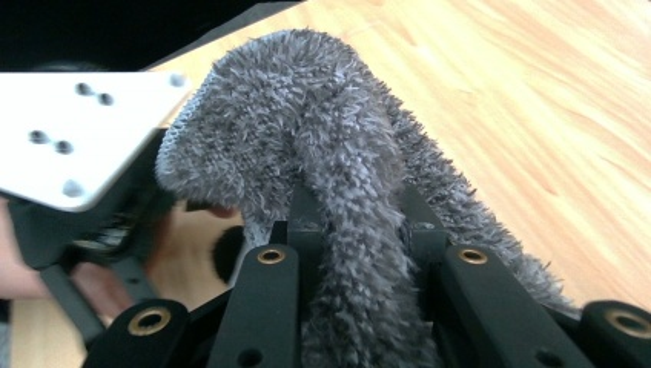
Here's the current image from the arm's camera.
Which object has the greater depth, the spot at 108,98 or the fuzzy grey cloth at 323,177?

the spot at 108,98

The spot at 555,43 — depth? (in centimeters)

about 28.9 cm

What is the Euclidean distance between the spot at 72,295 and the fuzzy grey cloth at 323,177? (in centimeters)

about 10.9 cm

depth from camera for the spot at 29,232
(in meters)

about 0.124 m

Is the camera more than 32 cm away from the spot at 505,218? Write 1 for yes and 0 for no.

0

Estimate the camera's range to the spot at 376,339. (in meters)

about 0.069 m

